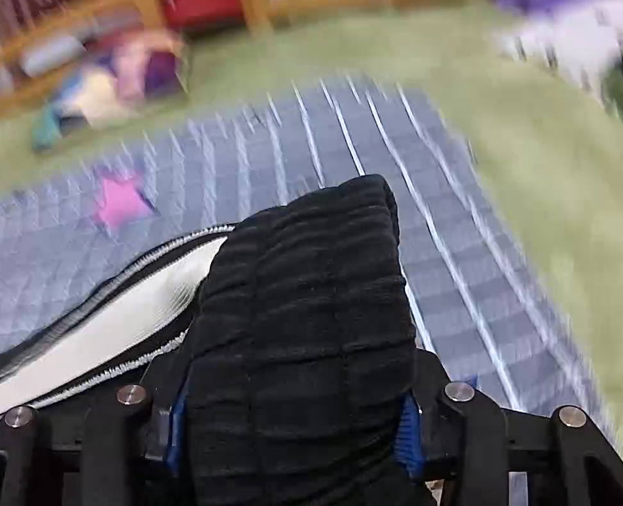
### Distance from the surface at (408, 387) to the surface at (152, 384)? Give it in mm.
57 millimetres

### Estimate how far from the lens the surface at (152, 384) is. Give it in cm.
8.2 centimetres

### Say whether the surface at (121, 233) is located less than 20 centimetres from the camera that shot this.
no

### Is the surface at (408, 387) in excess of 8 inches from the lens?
no

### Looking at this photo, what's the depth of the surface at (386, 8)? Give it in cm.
92.8 centimetres

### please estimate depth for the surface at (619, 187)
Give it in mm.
327 millimetres

